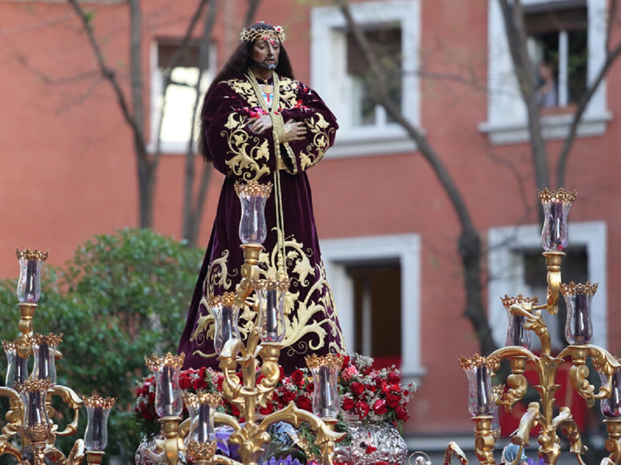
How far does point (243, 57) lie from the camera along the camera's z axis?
1521cm

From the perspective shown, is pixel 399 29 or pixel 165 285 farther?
pixel 399 29

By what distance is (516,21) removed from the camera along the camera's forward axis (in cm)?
2843

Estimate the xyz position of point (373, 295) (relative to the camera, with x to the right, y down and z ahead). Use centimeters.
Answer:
(72, 72, 3410)

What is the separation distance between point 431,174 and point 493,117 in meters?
1.03

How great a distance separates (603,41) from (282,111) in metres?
17.0

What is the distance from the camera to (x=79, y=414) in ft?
69.8

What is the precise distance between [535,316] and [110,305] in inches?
367

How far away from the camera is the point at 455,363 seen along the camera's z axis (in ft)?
106

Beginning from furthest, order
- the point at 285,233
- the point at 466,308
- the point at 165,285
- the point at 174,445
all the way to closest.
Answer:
the point at 466,308
the point at 165,285
the point at 285,233
the point at 174,445

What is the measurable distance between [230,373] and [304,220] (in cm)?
356

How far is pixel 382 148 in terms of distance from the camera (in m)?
33.4

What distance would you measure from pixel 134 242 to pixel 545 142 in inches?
402

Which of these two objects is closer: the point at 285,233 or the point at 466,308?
the point at 285,233

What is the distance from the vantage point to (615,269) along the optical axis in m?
31.1

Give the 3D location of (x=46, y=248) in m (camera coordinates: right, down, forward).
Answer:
(-2.94, 0.17, 33.17)

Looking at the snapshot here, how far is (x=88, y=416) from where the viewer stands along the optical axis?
1281 centimetres

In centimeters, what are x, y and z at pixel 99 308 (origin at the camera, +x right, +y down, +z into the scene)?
(-153, 56, 2162)

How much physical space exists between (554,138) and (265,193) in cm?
2063

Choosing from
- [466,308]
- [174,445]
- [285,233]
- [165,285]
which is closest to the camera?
[174,445]

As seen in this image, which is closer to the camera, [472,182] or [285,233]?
[285,233]

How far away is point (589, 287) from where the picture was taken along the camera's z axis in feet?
40.0

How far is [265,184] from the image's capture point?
1359 centimetres
